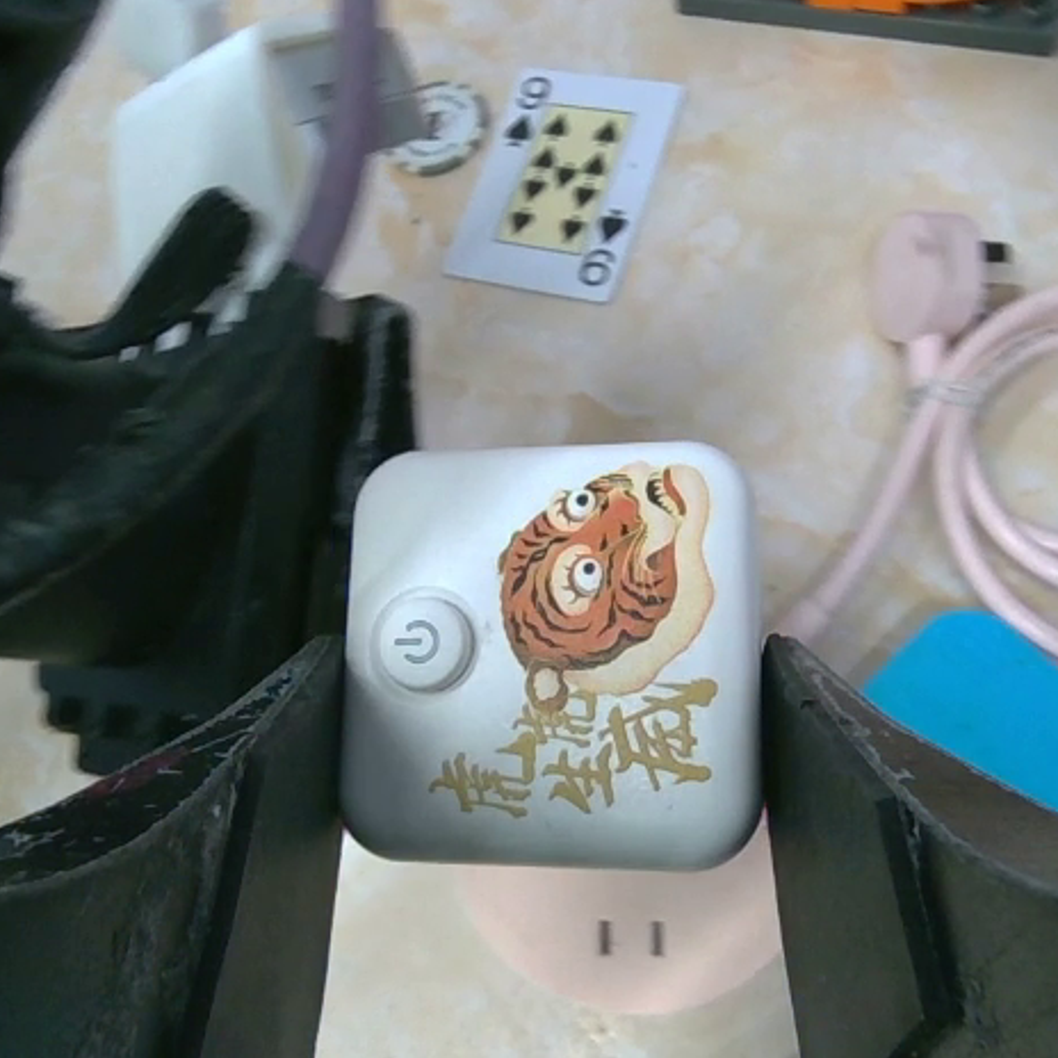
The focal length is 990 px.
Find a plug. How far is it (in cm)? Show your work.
Position in the image: (936, 263)
Endpoints: (929, 212), (948, 336)
Size in the image = sqrt((948 - 929)^2 + (336 - 212)^2) = 125 px
Physical size: about 3.7 cm
Depth = focal length * physical size / size in the image = 990 * 3.7 / 125 = 29.3 cm
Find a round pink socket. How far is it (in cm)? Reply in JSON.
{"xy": [641, 942], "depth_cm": 23.3}
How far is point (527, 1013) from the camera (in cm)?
26.1
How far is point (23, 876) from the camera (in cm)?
6.5
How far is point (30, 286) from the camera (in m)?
0.382
